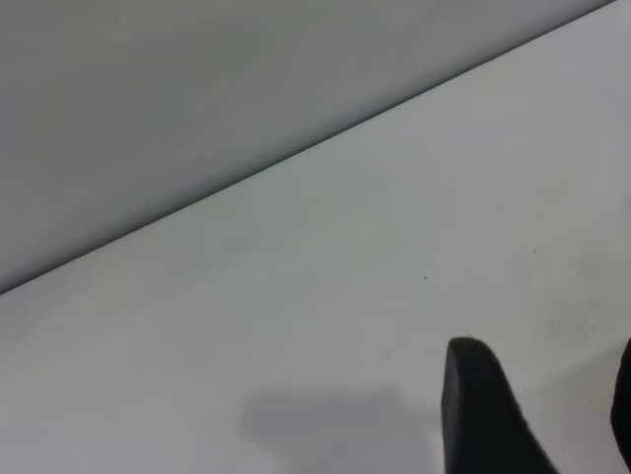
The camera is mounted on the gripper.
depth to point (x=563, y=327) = 38.6 cm
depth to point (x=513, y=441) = 8.6 cm
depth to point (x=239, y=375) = 38.9 cm
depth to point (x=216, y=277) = 41.3 cm
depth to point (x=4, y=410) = 39.1 cm
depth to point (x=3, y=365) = 40.2 cm
